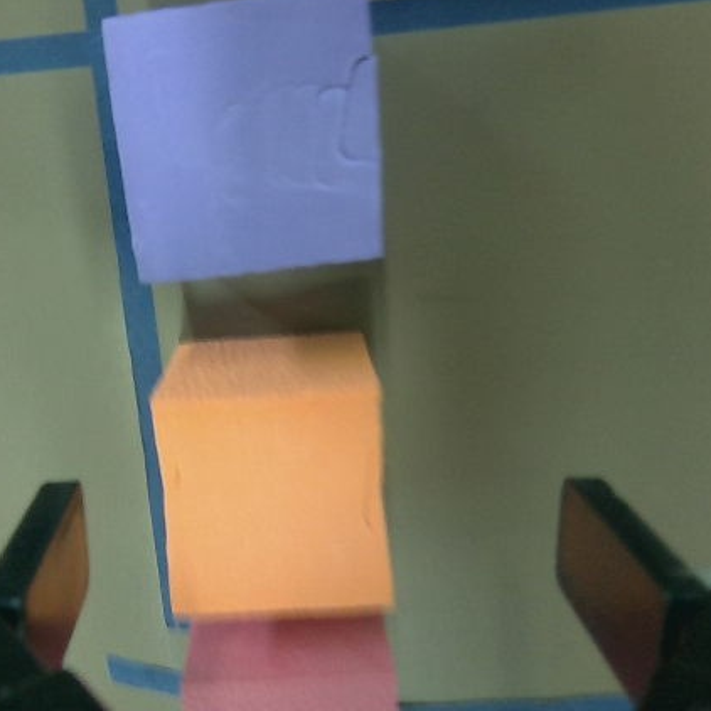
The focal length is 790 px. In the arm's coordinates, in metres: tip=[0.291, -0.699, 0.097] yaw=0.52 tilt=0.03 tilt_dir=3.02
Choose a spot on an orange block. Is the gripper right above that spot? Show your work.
Orange block: pixel (268, 423)
Where the gripper would land: (317, 427)
Gap right in the picture: about -0.013 m
Gap up in the picture: about 0.002 m
Picture right, in the arm's axes = (cos(yaw), sin(yaw)) = (cos(0.52), sin(0.52)) = (0.868, 0.497)
Picture up, in the arm's axes = (-sin(yaw), cos(yaw)) = (-0.497, 0.868)
Move = gap right * picture right + gap up * picture up = -0.013 * (0.868, 0.497) + 0.002 * (-0.497, 0.868) = (-0.012, -0.005) m
Target = tip + move = (0.291, -0.699) + (-0.012, -0.005) = (0.279, -0.704) m
Distance to move = sqrt((-0.012)^2 + (-0.005)^2) = 0.013 m
Lined up (within 0.02 m)? 0.013 < 0.02, so yes
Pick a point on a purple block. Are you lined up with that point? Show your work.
Purple block: pixel (245, 100)
Where the gripper would land: (317, 427)
Gap right in the picture: about -0.016 m
Gap up in the picture: about 0.081 m
Picture right, in the arm's axes = (cos(yaw), sin(yaw)) = (cos(0.52), sin(0.52)) = (0.868, 0.497)
Picture up, in the arm's axes = (-sin(yaw), cos(yaw)) = (-0.497, 0.868)
Move = gap right * picture right + gap up * picture up = -0.016 * (0.868, 0.497) + 0.081 * (-0.497, 0.868) = (-0.054, 0.062) m
Target = tip + move = (0.291, -0.699) + (-0.054, 0.062) = (0.237, -0.637) m
Distance to move = sqrt((-0.054)^2 + 0.062^2) = 0.082 m
Lined up (within 0.02 m)? 0.082 >= 0.02, so no
